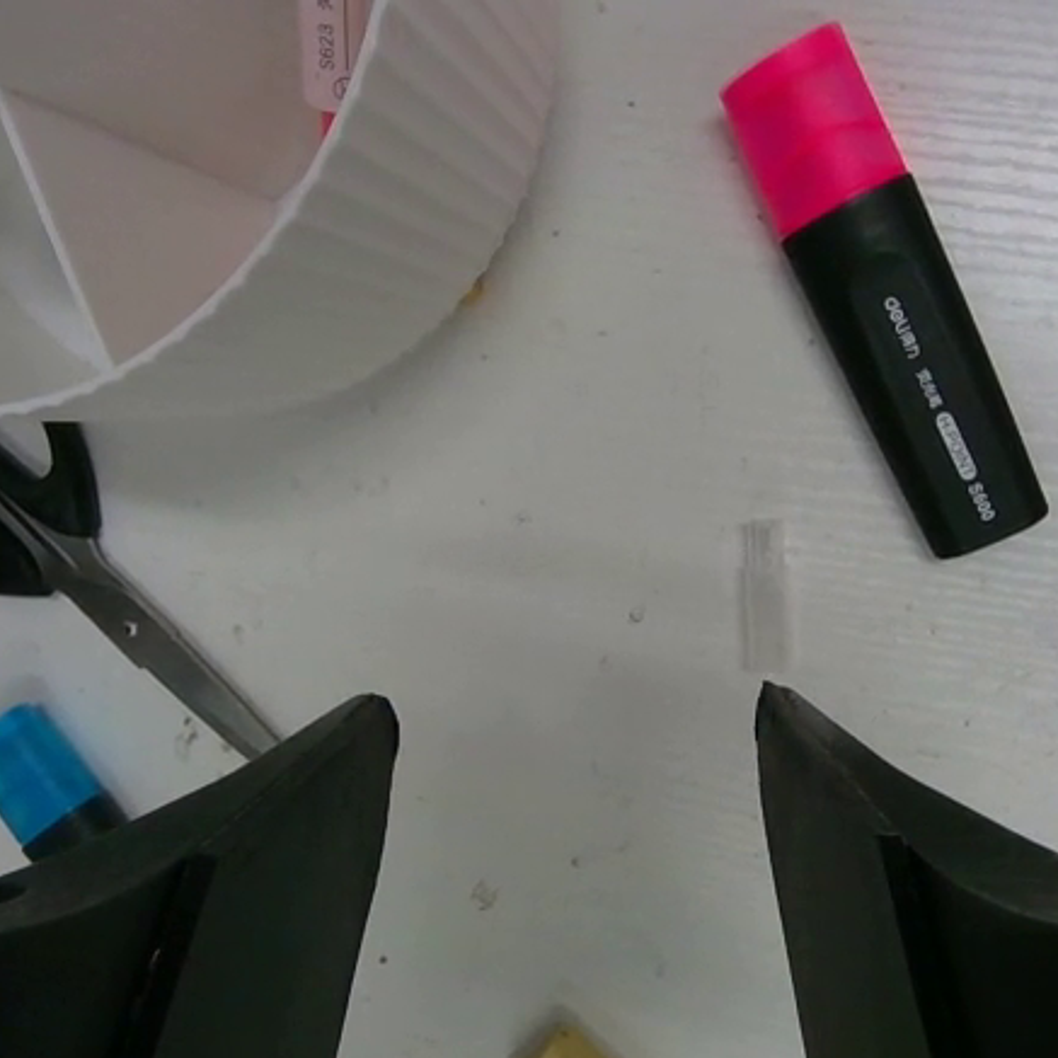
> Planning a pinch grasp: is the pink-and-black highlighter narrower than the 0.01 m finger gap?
No
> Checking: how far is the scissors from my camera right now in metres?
0.245
